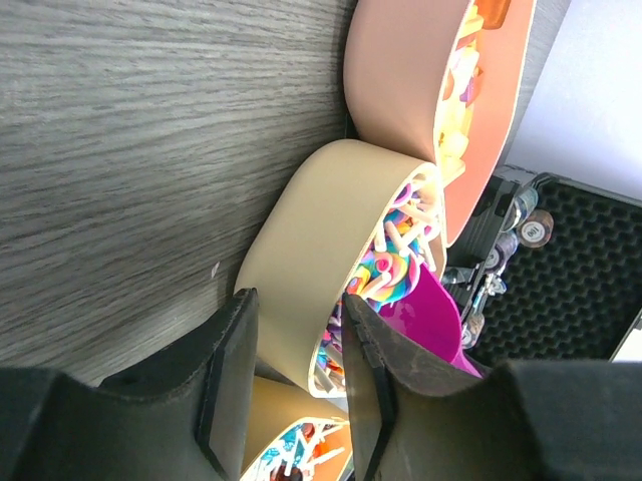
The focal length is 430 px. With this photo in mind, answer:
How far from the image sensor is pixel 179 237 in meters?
0.13

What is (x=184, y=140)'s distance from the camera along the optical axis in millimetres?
115

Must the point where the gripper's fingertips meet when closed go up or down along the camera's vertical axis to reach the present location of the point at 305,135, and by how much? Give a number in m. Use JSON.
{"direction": "up", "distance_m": 0.059}

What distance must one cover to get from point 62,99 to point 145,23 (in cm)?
2.5

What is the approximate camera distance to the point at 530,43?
46.8cm

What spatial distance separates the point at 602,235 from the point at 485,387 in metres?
0.71

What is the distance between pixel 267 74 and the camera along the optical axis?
5.22 inches

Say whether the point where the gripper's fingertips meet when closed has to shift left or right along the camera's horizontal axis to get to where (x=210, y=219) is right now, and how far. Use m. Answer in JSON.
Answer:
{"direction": "left", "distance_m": 0.027}

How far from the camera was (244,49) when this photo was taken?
0.395 feet

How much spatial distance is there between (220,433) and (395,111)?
0.12 metres

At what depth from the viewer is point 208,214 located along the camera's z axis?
13.6cm

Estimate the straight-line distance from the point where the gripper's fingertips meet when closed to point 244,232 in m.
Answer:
0.03

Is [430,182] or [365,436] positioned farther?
[430,182]

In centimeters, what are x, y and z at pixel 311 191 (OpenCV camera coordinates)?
(-0.4, -1.8, 15.8)

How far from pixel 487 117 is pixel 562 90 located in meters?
0.44

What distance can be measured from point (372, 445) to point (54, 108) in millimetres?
89

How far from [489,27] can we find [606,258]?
55.0cm

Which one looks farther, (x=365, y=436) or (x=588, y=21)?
(x=588, y=21)

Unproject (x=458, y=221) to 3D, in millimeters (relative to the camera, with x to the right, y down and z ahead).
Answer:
(92, -12, 294)

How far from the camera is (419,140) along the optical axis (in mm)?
161

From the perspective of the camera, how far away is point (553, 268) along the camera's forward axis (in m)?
0.66

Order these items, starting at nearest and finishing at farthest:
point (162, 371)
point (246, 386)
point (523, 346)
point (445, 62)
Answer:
point (162, 371), point (246, 386), point (445, 62), point (523, 346)

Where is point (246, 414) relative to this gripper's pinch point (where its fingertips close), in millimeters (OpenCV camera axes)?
(-12, 28, -34)

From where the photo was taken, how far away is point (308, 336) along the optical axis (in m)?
0.15

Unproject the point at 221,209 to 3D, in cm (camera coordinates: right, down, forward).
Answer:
(-3.3, -1.0, 14.0)

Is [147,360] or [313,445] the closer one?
[147,360]

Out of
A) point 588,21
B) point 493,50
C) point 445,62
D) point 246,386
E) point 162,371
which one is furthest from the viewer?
point 588,21
